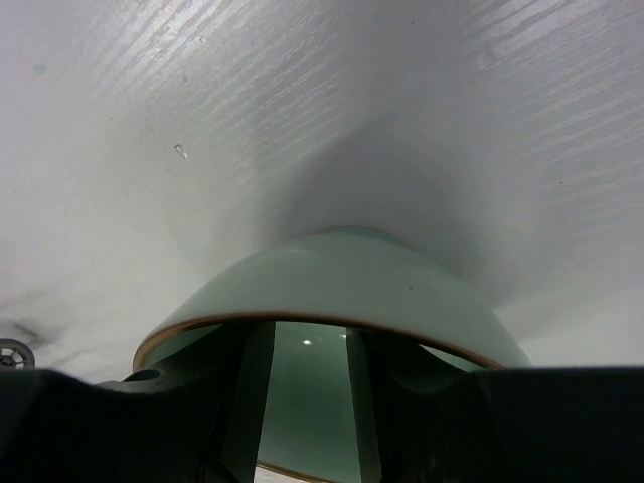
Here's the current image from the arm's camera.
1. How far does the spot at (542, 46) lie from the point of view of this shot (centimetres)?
8.9 centimetres or so.
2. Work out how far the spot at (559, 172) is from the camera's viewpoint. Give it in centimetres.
Approximately 11.0 centimetres.
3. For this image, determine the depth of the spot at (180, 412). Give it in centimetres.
I'd say 5.4 centimetres.
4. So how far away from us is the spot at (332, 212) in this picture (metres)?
Approximately 0.138 metres.
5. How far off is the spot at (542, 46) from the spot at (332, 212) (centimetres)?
About 7.6 centimetres apart.
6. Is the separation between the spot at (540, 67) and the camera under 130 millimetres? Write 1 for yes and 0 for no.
1
